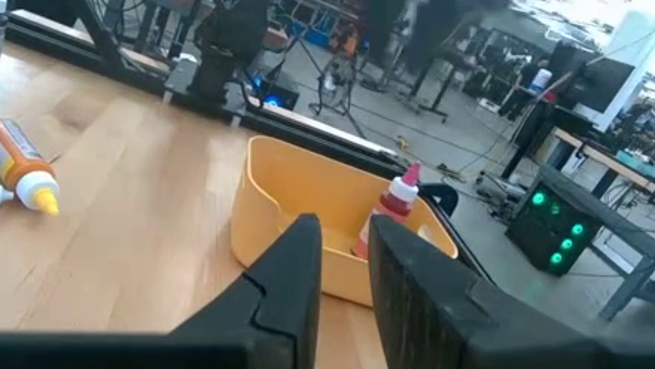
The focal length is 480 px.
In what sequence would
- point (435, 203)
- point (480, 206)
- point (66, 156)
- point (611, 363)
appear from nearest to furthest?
point (611, 363)
point (66, 156)
point (435, 203)
point (480, 206)

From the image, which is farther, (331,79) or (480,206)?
(480,206)

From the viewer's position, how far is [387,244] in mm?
94

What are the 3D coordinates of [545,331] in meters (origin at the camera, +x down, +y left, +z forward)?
(0.018, -0.027, 0.063)

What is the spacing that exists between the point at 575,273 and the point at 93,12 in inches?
160.01

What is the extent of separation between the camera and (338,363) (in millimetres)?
354

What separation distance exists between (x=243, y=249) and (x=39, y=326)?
16.3 cm

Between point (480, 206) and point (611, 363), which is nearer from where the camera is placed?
point (611, 363)

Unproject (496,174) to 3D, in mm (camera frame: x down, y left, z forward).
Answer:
(-87, -1448, 4252)

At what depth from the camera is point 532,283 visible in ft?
11.025

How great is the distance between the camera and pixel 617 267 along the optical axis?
3720 millimetres

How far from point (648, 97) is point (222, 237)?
3923 mm

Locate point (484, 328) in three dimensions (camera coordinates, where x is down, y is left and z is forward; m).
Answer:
(0.018, -0.020, 0.064)

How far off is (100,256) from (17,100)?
26.7 centimetres

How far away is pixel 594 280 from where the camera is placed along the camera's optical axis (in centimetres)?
392.5

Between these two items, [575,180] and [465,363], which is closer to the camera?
[465,363]

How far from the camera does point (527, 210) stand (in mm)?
3797

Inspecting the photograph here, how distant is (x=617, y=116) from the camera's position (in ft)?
11.248

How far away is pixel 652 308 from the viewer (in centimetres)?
361.8

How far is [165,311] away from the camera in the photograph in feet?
1.051

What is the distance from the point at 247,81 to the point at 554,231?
340.2 centimetres

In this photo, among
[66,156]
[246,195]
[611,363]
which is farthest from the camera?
[66,156]

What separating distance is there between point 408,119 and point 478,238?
47.54 inches
